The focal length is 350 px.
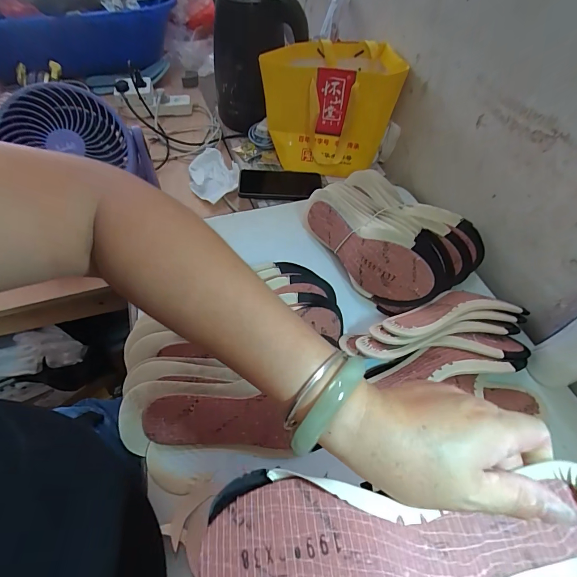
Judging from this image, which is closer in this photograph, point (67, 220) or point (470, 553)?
point (470, 553)

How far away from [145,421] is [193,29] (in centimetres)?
128.4

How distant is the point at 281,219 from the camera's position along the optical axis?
62.6 cm

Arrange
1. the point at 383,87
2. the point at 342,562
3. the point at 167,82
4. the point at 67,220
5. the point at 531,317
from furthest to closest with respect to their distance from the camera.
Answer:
the point at 167,82 → the point at 383,87 → the point at 531,317 → the point at 67,220 → the point at 342,562

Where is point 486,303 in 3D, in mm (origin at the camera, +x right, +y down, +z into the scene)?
(253, 19, 446)

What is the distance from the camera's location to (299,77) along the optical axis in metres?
0.628

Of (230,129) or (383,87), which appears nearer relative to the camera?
(383,87)

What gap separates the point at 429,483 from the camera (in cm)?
18.2

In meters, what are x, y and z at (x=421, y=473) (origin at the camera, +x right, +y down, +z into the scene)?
(0.069, 0.096, 0.183)

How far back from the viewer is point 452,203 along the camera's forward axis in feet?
1.898

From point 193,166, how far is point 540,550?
0.754 m

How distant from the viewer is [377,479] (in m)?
0.194

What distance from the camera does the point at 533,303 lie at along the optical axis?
485 mm

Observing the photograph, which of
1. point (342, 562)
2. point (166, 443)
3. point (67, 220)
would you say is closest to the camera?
point (342, 562)

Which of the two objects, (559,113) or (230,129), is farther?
(230,129)

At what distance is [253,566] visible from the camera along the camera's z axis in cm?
18.9

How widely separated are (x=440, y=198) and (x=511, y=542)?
0.522m

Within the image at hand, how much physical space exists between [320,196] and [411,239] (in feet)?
0.551

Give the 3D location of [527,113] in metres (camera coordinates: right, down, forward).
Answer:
(0.304, -0.222, 0.441)

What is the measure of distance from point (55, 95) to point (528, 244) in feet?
2.235

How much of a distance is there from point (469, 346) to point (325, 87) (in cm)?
49.1

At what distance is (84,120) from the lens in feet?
1.690

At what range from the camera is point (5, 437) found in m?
0.259
